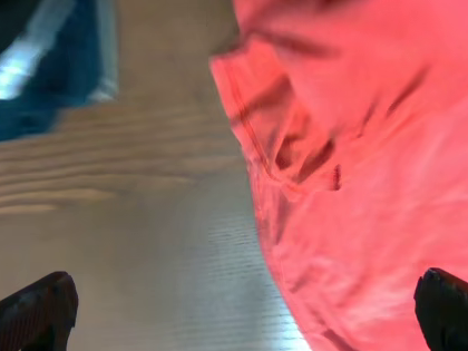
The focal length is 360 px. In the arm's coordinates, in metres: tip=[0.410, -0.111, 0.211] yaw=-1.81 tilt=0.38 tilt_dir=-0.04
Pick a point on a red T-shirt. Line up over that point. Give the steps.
Red T-shirt: at (408, 75)
Spot straight below the gripper: (265, 177)
Offset right in the image ≈ 0.116 m
Offset up in the image ≈ 0.088 m
Image right, in the arm's axes = (cos(yaw), sin(yaw)) = (cos(-1.81), sin(-1.81)) = (-0.237, -0.972)
Image up, in the arm's axes = (-sin(yaw), cos(yaw)) = (0.972, -0.237)
Move = offset right × image right + offset up × image up = 0.116 × (-0.237, -0.972) + 0.088 × (0.972, -0.237) = (0.058, -0.134) m
New position = tip + move = (0.410, -0.111) + (0.058, -0.134) = (0.468, -0.245) m
Length of the move = √(0.058² + (-0.134)²) = 0.146 m
Lined up before moving (within 0.02 m)? 0.146 ≥ 0.02, so no
